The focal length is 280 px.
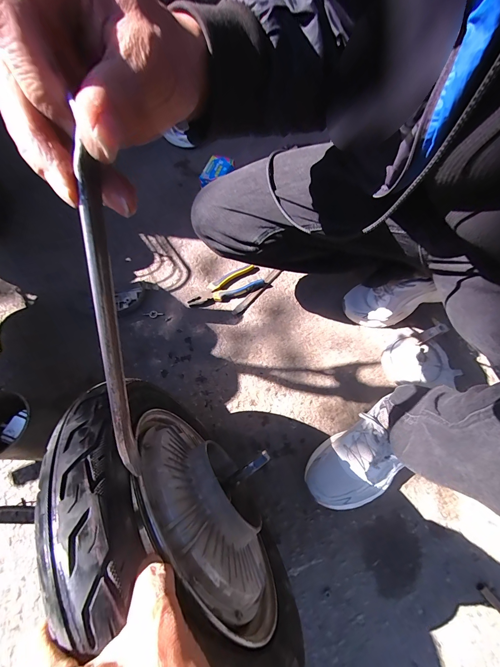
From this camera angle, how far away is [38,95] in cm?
11.8

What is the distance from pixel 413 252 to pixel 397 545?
0.479m

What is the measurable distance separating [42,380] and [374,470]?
0.666 m

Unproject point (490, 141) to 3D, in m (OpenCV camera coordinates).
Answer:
(0.157, -0.126, 0.182)

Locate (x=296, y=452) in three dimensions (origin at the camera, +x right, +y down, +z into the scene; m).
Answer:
(0.089, 0.228, 0.534)

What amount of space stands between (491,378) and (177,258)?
0.785 meters

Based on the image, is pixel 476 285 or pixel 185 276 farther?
pixel 185 276

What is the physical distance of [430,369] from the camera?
56.9 cm

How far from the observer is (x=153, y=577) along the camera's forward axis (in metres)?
0.177

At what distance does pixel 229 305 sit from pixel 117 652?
0.580 meters

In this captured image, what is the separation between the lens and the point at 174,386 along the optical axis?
589 mm

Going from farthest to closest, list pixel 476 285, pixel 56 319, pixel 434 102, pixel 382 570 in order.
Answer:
1. pixel 56 319
2. pixel 382 570
3. pixel 476 285
4. pixel 434 102

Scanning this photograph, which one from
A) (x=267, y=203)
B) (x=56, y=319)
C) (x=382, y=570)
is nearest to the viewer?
(x=267, y=203)

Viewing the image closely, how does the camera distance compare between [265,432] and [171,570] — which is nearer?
[171,570]

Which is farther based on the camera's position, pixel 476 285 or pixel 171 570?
pixel 476 285

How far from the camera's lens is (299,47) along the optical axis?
0.238 m

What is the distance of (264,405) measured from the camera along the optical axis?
576 millimetres

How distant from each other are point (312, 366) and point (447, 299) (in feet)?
0.963

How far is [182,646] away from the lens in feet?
0.482

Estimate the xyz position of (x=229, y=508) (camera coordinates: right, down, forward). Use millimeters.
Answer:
(-22, 184, 292)

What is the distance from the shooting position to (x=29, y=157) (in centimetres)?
12.7

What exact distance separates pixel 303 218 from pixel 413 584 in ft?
1.991

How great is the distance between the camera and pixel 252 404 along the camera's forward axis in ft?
1.894
